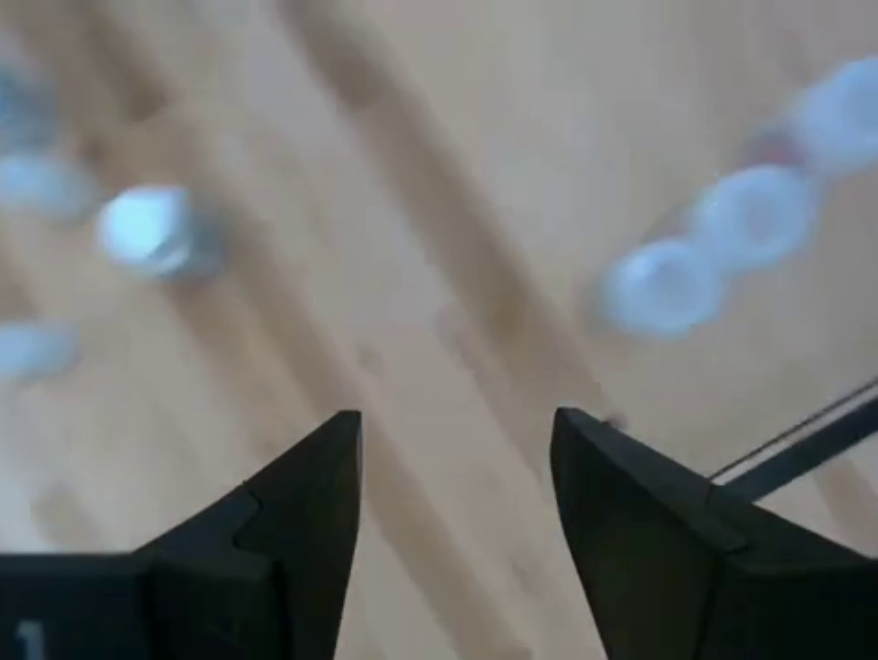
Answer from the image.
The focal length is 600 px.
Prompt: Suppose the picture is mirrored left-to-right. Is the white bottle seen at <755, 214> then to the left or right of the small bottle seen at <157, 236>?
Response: left

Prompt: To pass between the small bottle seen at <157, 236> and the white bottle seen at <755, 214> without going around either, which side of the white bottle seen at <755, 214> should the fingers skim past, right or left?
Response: left

